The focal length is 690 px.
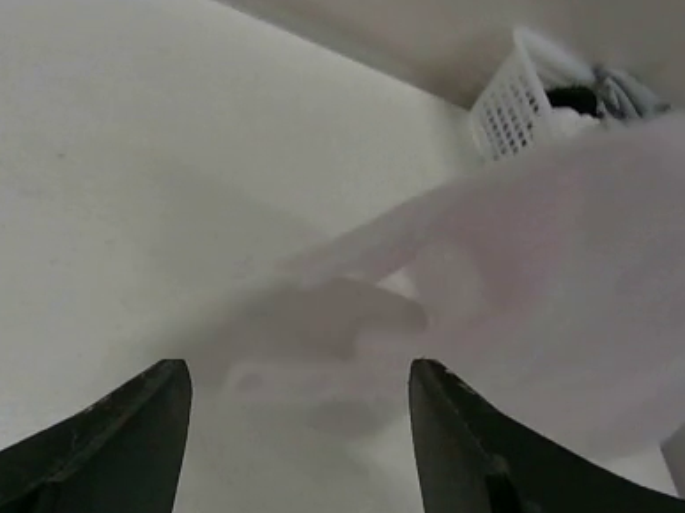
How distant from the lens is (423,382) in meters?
0.134

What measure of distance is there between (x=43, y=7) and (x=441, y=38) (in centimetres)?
41.1

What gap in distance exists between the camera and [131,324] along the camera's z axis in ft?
1.276

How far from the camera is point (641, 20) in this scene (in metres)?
0.774

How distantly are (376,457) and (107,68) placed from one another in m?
0.323

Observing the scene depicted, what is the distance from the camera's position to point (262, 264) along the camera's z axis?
18.95 inches

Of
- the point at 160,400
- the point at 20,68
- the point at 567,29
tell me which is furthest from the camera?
the point at 567,29

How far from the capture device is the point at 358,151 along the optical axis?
63.2 centimetres

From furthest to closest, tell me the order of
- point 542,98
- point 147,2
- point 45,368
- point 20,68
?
1. point 542,98
2. point 147,2
3. point 20,68
4. point 45,368

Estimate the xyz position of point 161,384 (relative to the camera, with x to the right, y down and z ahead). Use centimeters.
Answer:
(-3.4, 2.4, 12.8)

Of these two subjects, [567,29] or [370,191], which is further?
[567,29]

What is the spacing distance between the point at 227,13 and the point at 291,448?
376mm

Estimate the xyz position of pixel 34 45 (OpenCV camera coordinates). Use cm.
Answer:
(-19.7, -13.5, 44.0)

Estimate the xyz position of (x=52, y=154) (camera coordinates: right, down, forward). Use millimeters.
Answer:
(-173, -60, 408)

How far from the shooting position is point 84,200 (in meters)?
0.407

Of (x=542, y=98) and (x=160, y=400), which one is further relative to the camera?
(x=542, y=98)

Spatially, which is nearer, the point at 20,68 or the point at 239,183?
the point at 20,68

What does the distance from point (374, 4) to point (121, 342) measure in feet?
1.440

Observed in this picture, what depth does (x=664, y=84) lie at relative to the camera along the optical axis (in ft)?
2.807

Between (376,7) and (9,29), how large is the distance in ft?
1.170

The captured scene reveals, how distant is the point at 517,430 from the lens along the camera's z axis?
0.099 metres

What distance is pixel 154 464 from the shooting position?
0.397ft

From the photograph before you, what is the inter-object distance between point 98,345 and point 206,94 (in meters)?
0.236
